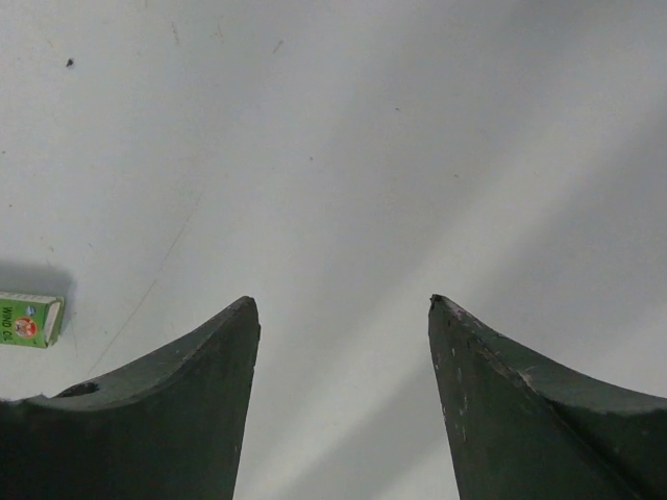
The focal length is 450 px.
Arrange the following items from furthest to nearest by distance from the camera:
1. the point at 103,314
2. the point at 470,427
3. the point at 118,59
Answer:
the point at 103,314, the point at 118,59, the point at 470,427

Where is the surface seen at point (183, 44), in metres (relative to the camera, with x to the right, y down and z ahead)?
(-0.099, -0.136, 0.298)

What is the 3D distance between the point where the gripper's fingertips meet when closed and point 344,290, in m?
0.190

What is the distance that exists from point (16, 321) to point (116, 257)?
3.01 inches

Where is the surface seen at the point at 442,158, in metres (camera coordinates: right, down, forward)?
(0.079, -0.066, 0.323)

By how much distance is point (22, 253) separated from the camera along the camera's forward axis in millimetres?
320

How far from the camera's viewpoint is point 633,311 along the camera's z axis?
0.358 metres

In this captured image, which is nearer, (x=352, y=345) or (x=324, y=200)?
(x=324, y=200)

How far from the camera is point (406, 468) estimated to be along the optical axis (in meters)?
0.375

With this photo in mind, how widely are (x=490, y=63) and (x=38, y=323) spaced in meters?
0.363

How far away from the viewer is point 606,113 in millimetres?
324

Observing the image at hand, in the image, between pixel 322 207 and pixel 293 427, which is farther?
pixel 293 427

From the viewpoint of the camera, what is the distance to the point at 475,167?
0.326 metres

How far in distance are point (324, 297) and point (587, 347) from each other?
22.1 cm

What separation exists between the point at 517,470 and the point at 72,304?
0.339 meters

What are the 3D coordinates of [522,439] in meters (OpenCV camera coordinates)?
(0.030, 0.030, 0.070)

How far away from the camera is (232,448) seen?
0.114 metres

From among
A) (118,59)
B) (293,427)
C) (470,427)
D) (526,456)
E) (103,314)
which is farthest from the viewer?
(293,427)

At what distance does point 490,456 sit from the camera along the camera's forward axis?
0.085 metres

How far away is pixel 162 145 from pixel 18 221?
11.4 cm

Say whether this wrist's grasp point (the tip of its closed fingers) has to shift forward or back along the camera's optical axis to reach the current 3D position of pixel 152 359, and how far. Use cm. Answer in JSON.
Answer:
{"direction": "back", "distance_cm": 5.7}

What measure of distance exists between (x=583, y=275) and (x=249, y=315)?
1.019 ft

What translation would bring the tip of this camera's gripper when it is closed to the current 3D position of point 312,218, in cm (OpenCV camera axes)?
(-1.9, -4.1, 17.8)

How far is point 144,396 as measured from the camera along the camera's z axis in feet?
0.227

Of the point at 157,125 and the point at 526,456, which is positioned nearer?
the point at 526,456

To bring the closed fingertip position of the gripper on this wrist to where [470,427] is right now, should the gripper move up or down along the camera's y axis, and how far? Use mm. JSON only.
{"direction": "down", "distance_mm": 22}

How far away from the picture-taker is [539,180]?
1.086ft
